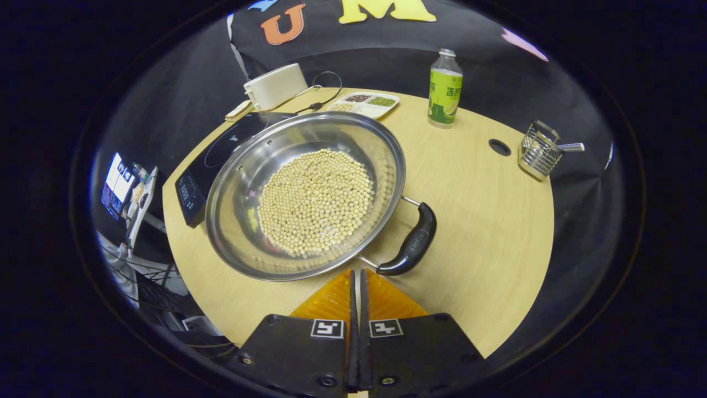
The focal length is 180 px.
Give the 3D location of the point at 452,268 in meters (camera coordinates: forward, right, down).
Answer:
(0.178, 0.119, 0.090)

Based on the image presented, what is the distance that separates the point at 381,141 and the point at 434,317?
200mm

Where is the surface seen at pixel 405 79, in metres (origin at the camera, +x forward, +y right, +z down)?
(0.462, 0.178, -0.498)

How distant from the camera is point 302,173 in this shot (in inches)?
9.89

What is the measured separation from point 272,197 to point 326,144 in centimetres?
12.4

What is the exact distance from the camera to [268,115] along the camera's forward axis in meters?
0.366

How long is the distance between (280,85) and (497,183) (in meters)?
0.694

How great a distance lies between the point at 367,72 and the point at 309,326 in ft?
2.503

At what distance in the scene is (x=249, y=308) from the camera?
0.592 ft

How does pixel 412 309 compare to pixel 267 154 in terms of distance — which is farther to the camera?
pixel 267 154

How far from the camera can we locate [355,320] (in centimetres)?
7.4

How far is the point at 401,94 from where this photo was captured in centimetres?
43.9

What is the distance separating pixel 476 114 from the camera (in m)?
0.346

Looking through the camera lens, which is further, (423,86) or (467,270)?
(423,86)

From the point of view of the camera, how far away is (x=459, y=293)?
0.158 m

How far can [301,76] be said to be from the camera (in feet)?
1.585

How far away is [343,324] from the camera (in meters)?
0.064

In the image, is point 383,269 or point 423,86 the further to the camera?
point 423,86

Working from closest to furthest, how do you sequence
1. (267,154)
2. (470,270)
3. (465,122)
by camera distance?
(470,270), (267,154), (465,122)

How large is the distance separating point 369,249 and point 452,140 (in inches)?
11.30

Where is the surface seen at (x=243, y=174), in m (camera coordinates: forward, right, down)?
(0.234, -0.174, -0.052)

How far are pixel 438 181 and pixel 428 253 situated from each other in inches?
5.01

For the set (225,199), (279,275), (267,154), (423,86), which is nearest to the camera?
(279,275)
